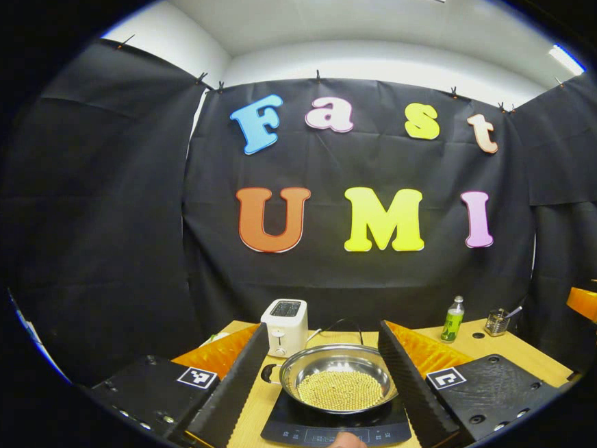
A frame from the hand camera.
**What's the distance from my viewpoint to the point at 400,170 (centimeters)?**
85.5 centimeters.

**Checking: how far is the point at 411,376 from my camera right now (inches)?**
It's 2.5 inches away.

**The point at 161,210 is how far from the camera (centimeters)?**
I'd say 75.0 centimeters.

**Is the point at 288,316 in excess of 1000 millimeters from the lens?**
Nope.

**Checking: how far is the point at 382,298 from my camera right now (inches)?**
Close to 30.4 inches.

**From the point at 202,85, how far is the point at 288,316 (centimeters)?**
Roughly 132.1 centimeters in a straight line.

